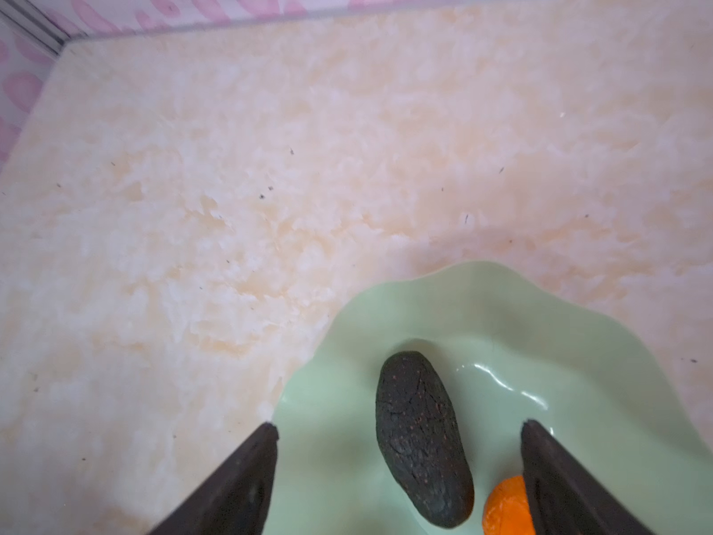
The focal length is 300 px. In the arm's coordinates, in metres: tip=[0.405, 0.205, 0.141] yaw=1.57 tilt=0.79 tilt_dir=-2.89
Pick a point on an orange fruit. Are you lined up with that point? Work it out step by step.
Orange fruit: at (501, 511)
Where the gripper would land if it went straight down: (429, 404)
Gap right in the image ≈ 0.035 m
Gap up in the image ≈ -0.051 m
Image right, in the arm's axes = (cos(yaw), sin(yaw)) = (cos(1.57), sin(1.57)) = (0.001, 1.000)
Image up, in the arm's axes = (-sin(yaw), cos(yaw)) = (-1.000, 0.001)
Move = gap right * image right + gap up * image up = 0.035 * (0.001, 1.000) + (-0.051) * (-1.000, 0.001) = (0.051, 0.035) m
Target = tip + move = (0.405, 0.205) + (0.051, 0.035) = (0.456, 0.240) m
Length of the move = sqrt(0.051^2 + 0.035^2) = 0.062 m
Lined up (within 0.02 m)? 0.062 >= 0.02, so no
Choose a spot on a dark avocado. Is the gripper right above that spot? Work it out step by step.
Dark avocado: at (415, 415)
Where the gripper would land if it went straight down: (429, 404)
Gap right in the image ≈ -0.008 m
Gap up in the image ≈ -0.005 m
Image right, in the arm's axes = (cos(yaw), sin(yaw)) = (cos(1.57), sin(1.57)) = (0.001, 1.000)
Image up, in the arm's axes = (-sin(yaw), cos(yaw)) = (-1.000, 0.001)
Move = gap right * image right + gap up * image up = -0.008 * (0.001, 1.000) + (-0.005) * (-1.000, 0.001) = (0.005, -0.008) m
Target = tip + move = (0.405, 0.205) + (0.005, -0.008) = (0.410, 0.197) m
Length of the move = sqrt(0.005^2 + (-0.008)^2) = 0.009 m
Lined up (within 0.02 m)? 0.009 < 0.02, so yes
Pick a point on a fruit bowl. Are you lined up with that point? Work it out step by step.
Fruit bowl: at (528, 355)
Where the gripper would land if it went straight down: (429, 404)
Gap right in the image ≈ 0.058 m
Gap up in the image ≈ 0.025 m
Image right, in the arm's axes = (cos(yaw), sin(yaw)) = (cos(1.57), sin(1.57)) = (0.001, 1.000)
Image up, in the arm's axes = (-sin(yaw), cos(yaw)) = (-1.000, 0.001)
Move = gap right * image right + gap up * image up = 0.058 * (0.001, 1.000) + 0.025 * (-1.000, 0.001) = (-0.025, 0.058) m
Target = tip + move = (0.405, 0.205) + (-0.025, 0.058) = (0.380, 0.263) m
Length of the move = sqrt((-0.025)^2 + 0.058^2) = 0.063 m
Lined up (within 0.02 m)? 0.063 >= 0.02, so no
